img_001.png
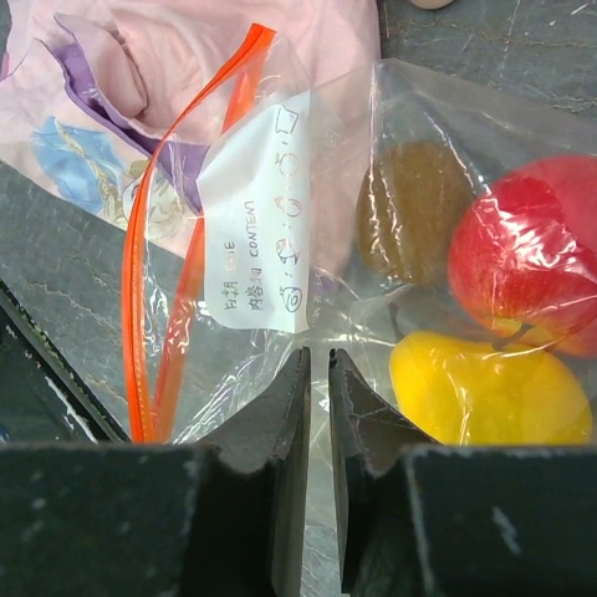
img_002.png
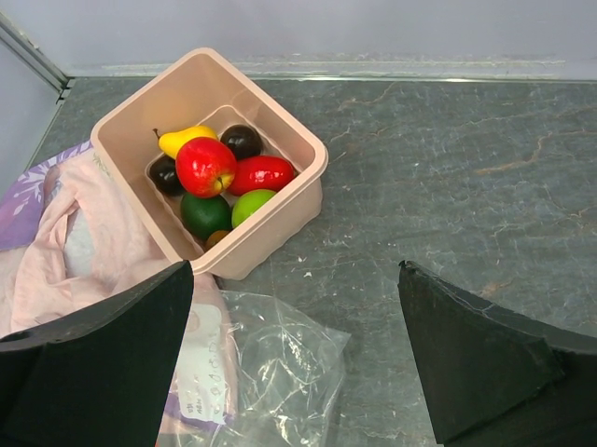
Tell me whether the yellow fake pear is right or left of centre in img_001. right
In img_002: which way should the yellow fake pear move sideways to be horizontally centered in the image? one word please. right
